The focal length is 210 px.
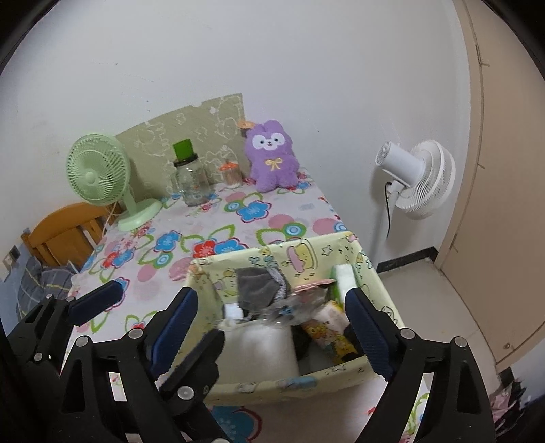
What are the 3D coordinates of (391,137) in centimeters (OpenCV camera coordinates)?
(45.8, -36.6, 63.9)

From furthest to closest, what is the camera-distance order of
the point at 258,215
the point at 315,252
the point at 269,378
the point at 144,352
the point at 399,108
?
1. the point at 399,108
2. the point at 258,215
3. the point at 315,252
4. the point at 269,378
5. the point at 144,352

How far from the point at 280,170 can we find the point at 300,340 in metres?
0.44

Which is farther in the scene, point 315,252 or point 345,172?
point 345,172

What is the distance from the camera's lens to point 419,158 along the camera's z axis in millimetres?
525

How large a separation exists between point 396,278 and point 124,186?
4.467ft

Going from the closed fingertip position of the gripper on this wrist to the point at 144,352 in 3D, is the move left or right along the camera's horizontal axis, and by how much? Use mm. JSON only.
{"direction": "left", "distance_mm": 51}

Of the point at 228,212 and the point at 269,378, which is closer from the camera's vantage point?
the point at 269,378

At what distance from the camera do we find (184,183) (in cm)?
52.8

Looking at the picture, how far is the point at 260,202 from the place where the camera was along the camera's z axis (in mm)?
522

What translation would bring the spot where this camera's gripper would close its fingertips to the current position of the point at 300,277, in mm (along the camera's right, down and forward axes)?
(36, 19, 129)

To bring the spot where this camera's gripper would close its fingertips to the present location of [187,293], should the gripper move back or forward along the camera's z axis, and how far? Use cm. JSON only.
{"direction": "back", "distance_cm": 2.9}

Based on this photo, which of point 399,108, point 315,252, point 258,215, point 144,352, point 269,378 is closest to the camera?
point 144,352

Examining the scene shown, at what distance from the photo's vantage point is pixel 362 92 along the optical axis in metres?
0.54

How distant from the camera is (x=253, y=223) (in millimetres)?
454

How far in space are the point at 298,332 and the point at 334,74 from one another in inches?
27.60

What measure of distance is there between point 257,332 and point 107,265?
46.1cm

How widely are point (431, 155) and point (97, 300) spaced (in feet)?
2.61

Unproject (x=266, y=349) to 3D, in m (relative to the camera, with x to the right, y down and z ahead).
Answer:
(-0.004, 0.112, 0.181)

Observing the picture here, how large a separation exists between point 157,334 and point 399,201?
0.74 m

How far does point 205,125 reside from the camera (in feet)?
1.87

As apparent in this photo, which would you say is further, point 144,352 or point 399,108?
point 399,108

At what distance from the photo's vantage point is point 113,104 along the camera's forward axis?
451 mm

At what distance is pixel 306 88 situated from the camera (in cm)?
53.1

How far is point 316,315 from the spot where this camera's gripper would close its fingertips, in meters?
0.08

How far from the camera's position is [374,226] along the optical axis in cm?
88.3

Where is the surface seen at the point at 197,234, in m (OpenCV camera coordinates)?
(-0.165, 0.002, 0.454)
